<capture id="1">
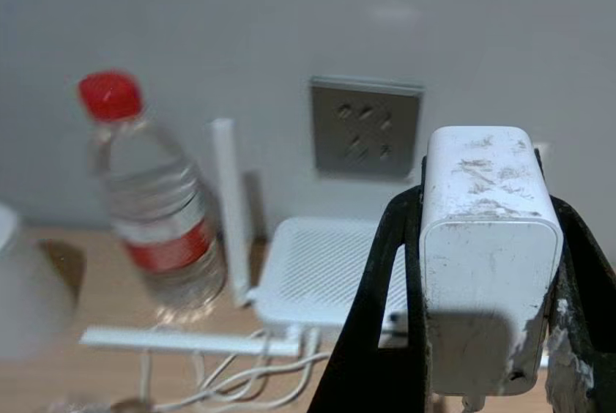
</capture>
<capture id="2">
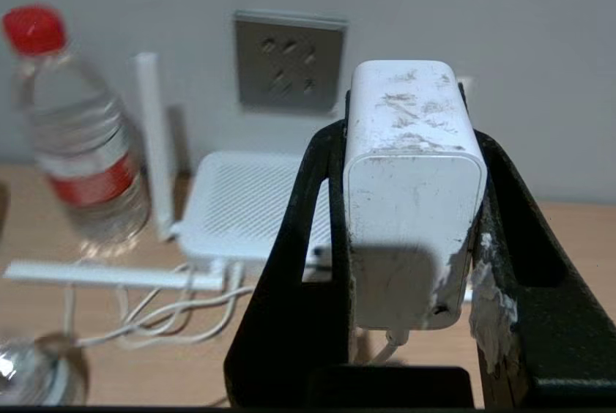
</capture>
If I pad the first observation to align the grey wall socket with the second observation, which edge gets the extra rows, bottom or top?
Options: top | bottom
bottom

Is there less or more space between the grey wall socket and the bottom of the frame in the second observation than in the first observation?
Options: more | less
more

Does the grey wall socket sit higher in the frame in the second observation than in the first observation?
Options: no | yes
yes

